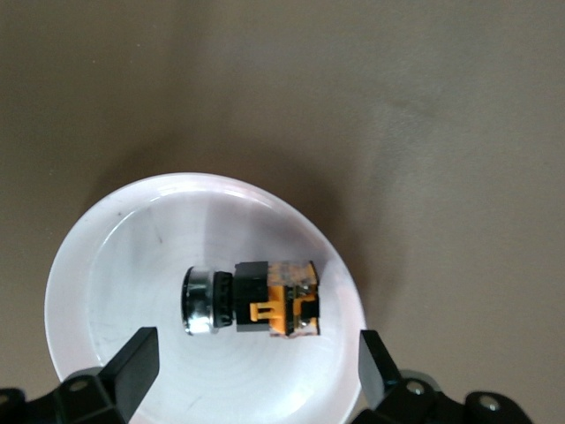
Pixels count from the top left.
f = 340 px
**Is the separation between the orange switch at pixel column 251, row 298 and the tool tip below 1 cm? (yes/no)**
no

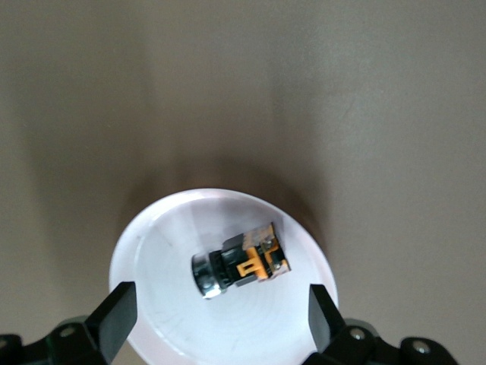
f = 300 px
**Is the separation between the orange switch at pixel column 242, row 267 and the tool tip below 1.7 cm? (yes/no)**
no

